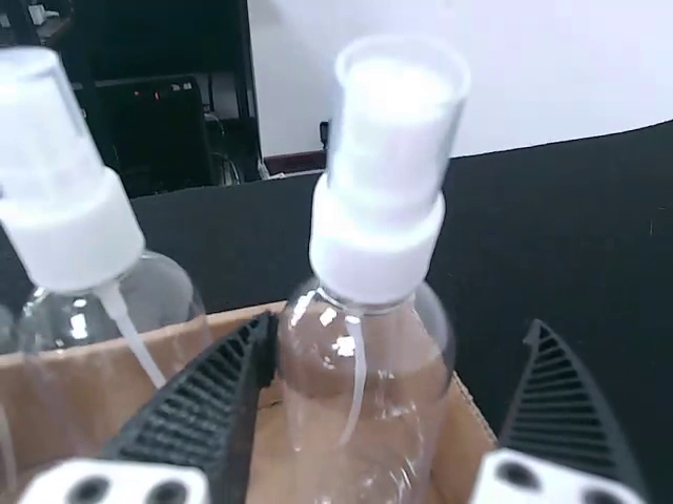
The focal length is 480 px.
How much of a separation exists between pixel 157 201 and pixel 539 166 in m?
0.253

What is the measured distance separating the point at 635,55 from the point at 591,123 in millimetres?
100

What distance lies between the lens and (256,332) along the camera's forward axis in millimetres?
113

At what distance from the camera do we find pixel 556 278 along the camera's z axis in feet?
0.810

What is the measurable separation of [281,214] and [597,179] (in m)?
0.212

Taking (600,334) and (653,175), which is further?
(653,175)

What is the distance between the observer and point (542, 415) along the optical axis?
3.47 inches

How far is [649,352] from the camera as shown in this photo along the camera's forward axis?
21.5cm

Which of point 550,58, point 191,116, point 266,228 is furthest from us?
point 191,116

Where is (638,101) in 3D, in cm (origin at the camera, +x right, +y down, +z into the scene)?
(33.7, -15.9, 52.2)

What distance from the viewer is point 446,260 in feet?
0.828

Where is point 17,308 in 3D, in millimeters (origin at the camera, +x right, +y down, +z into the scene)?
(-153, 30, 235)

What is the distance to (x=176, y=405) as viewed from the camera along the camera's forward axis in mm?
92

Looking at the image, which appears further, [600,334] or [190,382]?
[600,334]

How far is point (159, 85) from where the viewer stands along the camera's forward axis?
4.373 ft

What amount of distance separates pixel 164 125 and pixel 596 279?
135.5 centimetres

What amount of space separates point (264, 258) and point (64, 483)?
0.597ft

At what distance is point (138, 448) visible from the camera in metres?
0.084

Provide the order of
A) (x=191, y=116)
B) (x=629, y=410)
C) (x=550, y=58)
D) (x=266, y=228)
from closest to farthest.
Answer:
(x=629, y=410)
(x=266, y=228)
(x=550, y=58)
(x=191, y=116)

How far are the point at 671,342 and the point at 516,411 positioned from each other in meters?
0.178

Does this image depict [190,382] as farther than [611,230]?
No

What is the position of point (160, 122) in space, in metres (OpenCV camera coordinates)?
(-0.491, -0.360, 1.386)

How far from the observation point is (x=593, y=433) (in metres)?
0.083
